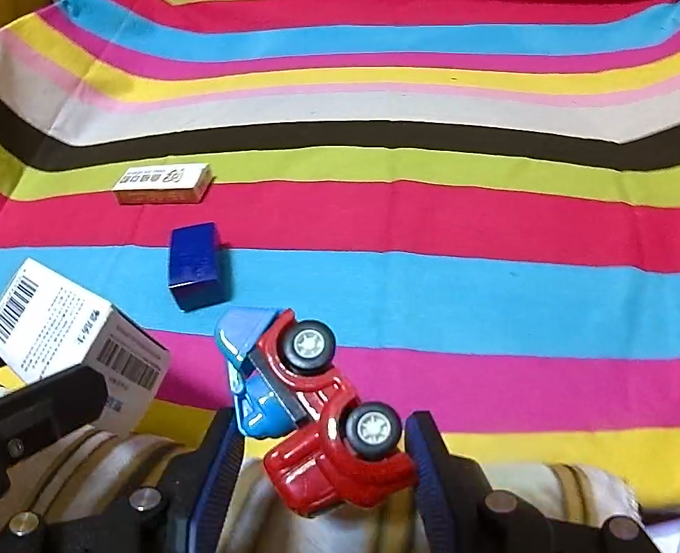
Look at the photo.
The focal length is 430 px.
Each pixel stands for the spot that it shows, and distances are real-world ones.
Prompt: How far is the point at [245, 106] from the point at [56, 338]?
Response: 13.2 in

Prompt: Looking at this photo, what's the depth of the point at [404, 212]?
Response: 10.7 in

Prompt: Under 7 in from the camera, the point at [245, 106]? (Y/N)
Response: N

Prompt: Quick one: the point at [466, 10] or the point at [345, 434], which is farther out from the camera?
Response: The point at [466, 10]

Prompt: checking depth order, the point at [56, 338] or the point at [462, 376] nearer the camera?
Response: The point at [56, 338]

